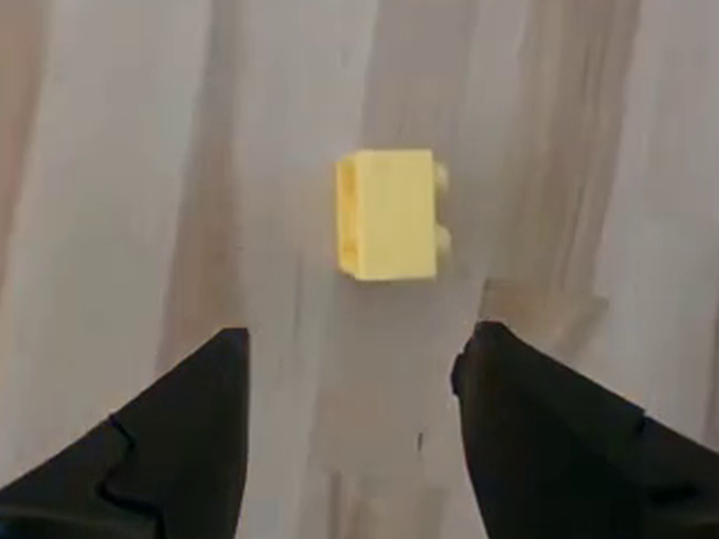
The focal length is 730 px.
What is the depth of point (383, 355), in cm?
21.1
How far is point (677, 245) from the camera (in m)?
0.22
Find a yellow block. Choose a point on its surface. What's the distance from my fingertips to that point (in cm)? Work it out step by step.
Where the fingertips would meet: pixel (356, 353), depth: about 11.0 cm
Yellow block: pixel (389, 216), depth: about 17.7 cm
Ahead = object depth - fingertip depth = 17.7 - 11.0 = 6.7 cm
Right of the fingertips: about 1.4 cm
Down from the fingertips: about -2.1 cm
Total distance = sqrt(ahead^2 + right^2 + down^2) = sqrt(6.7^2 + 1.4^2 + (-2.1)^2) = 7.2 cm
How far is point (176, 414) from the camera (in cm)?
7.6
